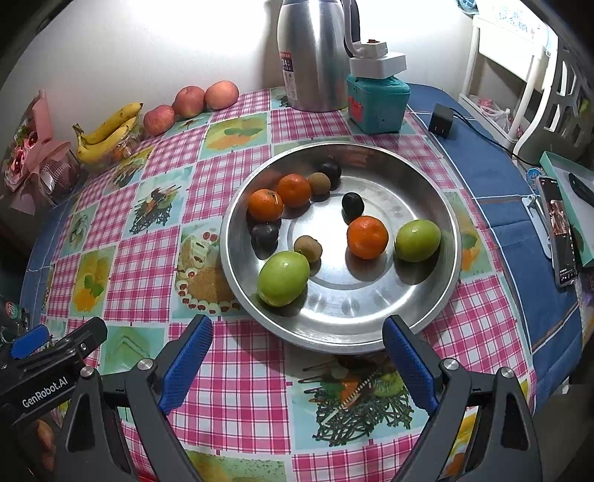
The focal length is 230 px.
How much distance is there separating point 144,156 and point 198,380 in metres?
0.436

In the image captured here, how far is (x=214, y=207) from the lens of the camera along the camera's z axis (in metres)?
0.269

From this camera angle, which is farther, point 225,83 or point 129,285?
point 225,83

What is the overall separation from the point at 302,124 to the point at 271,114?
78 millimetres

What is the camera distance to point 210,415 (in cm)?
15.2

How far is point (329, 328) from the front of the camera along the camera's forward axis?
18.4 centimetres

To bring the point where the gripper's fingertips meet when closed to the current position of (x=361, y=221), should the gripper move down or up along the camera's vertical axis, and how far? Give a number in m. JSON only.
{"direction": "up", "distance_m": 0.067}

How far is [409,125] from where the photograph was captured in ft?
1.027

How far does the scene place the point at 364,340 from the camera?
0.512 feet

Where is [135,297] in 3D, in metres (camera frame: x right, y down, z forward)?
(-0.196, 0.052, 0.225)

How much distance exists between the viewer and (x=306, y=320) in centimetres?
19.0

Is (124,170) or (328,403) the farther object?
(124,170)

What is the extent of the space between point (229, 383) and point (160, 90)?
0.611 metres

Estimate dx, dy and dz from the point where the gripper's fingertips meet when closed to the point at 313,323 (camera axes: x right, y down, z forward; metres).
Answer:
(0.014, 0.022, 0.058)

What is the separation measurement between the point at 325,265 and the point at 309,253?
2.4 centimetres

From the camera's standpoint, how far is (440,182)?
0.249m

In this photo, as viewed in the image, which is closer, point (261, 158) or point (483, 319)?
point (483, 319)

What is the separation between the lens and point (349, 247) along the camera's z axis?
203 millimetres

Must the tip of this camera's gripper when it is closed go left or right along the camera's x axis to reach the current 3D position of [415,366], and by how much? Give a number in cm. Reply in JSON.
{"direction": "right", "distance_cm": 4.4}

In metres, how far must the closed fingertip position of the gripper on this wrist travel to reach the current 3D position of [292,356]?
0.070

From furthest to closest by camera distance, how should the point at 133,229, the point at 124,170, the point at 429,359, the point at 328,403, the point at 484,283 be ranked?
1. the point at 124,170
2. the point at 133,229
3. the point at 484,283
4. the point at 328,403
5. the point at 429,359

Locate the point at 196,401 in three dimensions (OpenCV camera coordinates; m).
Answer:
(-0.090, 0.133, 0.160)

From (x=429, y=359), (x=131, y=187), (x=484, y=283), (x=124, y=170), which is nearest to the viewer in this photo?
(x=429, y=359)

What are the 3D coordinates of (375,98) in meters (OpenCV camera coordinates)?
(0.108, -0.214, 0.243)

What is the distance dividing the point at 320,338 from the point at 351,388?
50mm

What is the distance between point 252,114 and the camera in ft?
1.221
